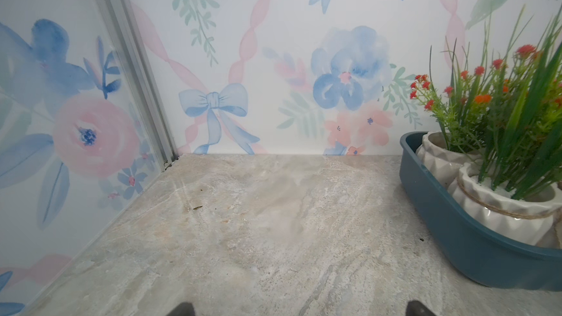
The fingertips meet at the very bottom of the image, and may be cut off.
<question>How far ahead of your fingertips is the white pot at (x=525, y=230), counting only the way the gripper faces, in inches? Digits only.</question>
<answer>4.1</answer>
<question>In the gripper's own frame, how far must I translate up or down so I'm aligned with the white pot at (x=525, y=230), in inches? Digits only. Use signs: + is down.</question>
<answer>1.5</answer>
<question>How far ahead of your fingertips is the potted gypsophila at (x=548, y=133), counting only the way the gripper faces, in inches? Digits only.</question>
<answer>4.9</answer>
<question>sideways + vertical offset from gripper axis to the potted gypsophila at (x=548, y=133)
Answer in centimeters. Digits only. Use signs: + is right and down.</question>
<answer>(21.5, -4.3)</answer>
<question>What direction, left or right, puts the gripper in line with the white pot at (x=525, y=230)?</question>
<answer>right</answer>
